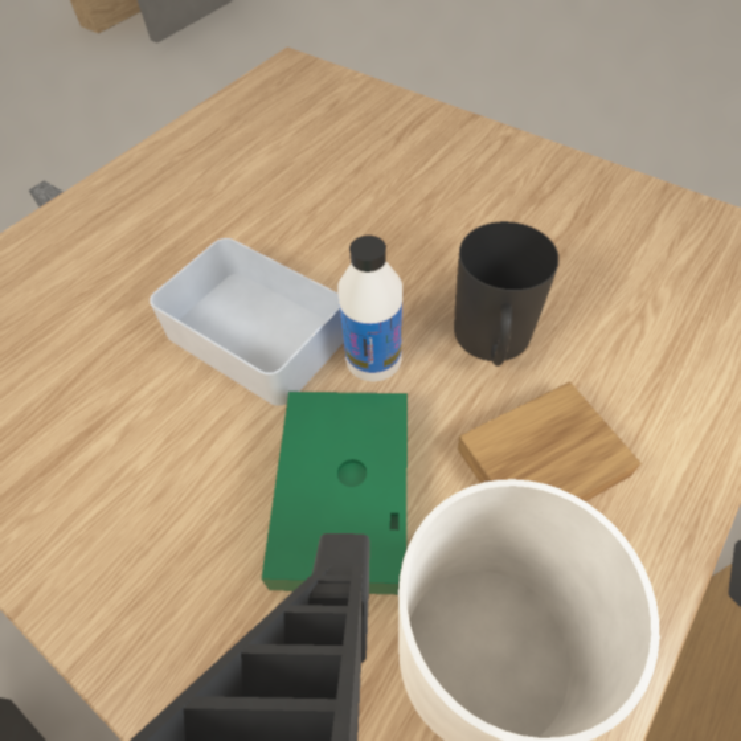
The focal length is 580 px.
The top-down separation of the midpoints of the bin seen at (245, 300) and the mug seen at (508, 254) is 250 millimetres.
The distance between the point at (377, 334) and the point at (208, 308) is 224 millimetres.
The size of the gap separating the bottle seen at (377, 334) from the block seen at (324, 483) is 34 millimetres.
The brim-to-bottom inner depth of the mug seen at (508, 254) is 103 millimetres.
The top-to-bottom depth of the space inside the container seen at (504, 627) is 165 millimetres.
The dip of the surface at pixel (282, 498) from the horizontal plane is 0°.
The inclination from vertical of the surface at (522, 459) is 90°.
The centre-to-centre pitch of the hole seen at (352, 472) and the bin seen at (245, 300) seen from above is 208 millimetres.
